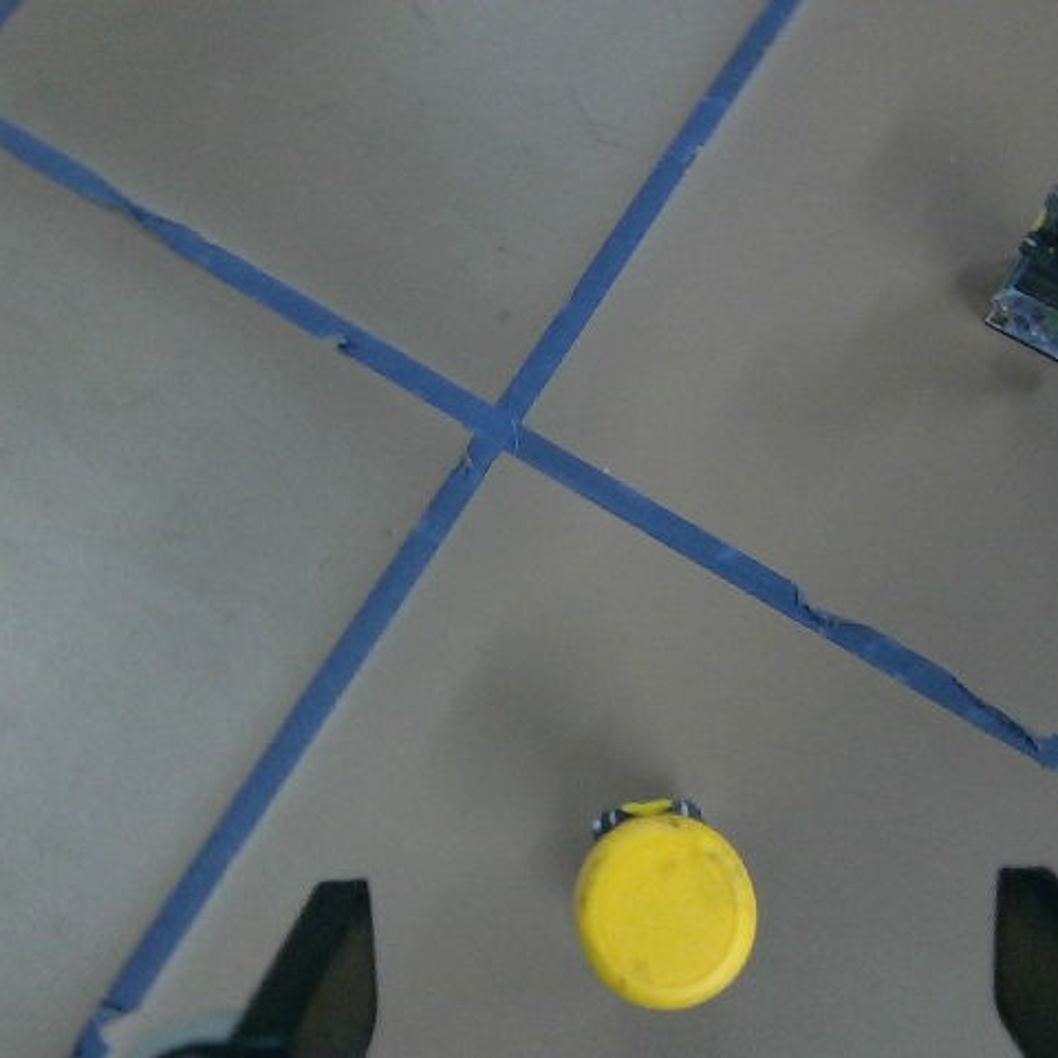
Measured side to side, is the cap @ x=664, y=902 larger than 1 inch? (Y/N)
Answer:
Y.
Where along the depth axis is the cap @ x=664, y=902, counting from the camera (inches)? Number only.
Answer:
8.4
